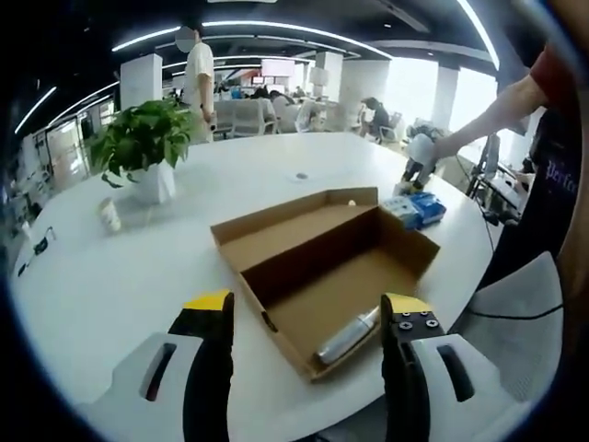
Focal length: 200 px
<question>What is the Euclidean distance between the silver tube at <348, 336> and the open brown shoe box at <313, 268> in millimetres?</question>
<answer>The straight-line distance between the silver tube at <348, 336> and the open brown shoe box at <313, 268> is 132mm.</answer>
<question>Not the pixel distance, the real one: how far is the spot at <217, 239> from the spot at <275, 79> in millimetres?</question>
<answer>The 3D distance between the spot at <217, 239> and the spot at <275, 79> comes to 3809mm.</answer>
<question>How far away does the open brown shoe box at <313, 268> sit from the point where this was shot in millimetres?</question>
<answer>In camera coordinates, the open brown shoe box at <313, 268> has a depth of 319mm.</answer>
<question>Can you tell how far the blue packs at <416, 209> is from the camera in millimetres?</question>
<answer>The range from the camera to the blue packs at <416, 209> is 432mm.</answer>
